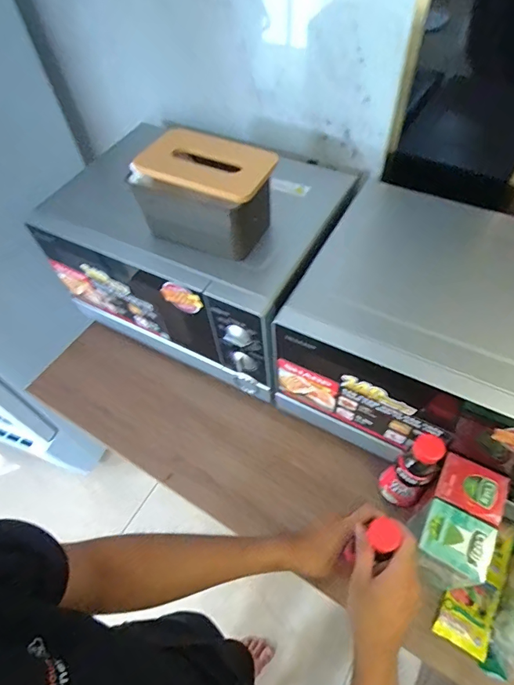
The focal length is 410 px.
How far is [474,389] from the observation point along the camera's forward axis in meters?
0.469

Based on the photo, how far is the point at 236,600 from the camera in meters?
1.240

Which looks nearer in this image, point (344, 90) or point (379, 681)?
point (379, 681)

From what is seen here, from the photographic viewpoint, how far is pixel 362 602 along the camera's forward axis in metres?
0.440

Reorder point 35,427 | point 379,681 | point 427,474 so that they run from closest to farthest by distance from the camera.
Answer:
point 379,681 < point 427,474 < point 35,427

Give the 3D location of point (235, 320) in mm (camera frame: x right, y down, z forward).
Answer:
(-31, -31, 588)

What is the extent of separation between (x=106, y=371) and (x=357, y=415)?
494 mm

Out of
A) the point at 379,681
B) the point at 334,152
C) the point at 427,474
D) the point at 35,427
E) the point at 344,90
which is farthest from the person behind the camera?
the point at 35,427

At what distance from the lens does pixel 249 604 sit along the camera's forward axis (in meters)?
1.236

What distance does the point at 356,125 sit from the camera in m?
0.665

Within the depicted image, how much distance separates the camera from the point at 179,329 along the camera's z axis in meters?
0.719

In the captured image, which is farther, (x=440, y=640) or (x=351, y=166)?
(x=351, y=166)

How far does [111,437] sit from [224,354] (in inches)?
11.47

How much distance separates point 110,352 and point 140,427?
165 millimetres

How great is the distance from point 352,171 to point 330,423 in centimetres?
44.1

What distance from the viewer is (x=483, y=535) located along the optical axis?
1.645 feet

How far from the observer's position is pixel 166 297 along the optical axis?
626mm

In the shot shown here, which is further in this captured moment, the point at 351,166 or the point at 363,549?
the point at 351,166

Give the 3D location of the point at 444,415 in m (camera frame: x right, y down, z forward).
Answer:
(0.257, 0.100, 0.561)

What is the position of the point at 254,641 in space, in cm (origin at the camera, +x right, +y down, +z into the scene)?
(-0.7, 82.2, 112.8)

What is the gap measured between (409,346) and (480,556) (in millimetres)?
264

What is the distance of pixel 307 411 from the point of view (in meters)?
0.699

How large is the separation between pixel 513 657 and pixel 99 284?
81.6cm
